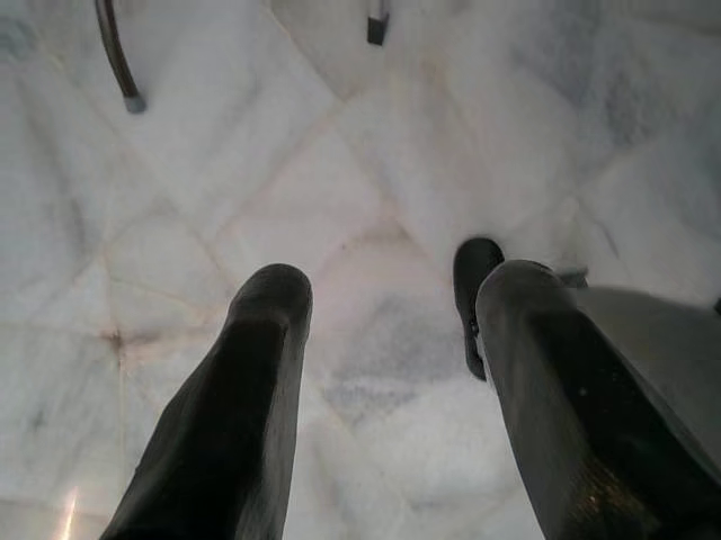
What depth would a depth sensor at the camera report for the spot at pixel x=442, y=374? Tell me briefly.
Somewhere near 0.612 meters.
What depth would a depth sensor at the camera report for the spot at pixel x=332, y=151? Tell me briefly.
Somewhere near 0.600 meters.
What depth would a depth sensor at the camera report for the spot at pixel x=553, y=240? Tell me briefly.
Somewhere near 0.576 meters.
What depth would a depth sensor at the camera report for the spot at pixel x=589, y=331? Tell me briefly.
Somewhere near 0.071 meters.
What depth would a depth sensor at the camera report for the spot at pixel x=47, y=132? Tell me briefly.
Somewhere near 0.653 meters.
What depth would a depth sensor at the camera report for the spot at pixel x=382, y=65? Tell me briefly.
Somewhere near 0.578 meters.
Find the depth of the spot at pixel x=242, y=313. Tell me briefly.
0.078 meters.
